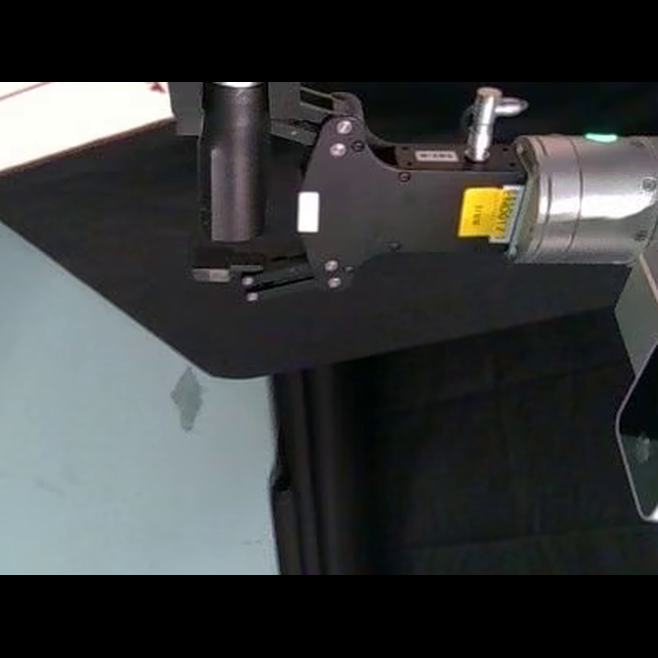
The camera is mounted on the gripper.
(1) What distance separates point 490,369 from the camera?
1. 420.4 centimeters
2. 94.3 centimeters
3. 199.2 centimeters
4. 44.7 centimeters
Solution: 2
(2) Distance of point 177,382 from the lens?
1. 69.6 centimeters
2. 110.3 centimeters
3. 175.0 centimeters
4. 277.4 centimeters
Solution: 1
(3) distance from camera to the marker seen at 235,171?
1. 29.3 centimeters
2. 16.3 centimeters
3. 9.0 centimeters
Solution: 2
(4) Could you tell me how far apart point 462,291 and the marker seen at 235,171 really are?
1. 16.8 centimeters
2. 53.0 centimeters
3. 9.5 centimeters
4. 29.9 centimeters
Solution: 2
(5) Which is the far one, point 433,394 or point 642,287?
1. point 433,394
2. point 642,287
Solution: 1
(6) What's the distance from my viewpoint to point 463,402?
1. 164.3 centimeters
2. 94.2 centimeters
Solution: 2
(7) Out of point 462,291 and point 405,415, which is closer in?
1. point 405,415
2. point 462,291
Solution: 2
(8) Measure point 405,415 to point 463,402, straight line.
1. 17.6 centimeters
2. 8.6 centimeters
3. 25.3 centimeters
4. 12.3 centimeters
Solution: 2
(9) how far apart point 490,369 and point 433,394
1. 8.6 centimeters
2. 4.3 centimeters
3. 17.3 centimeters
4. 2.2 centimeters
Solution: 1
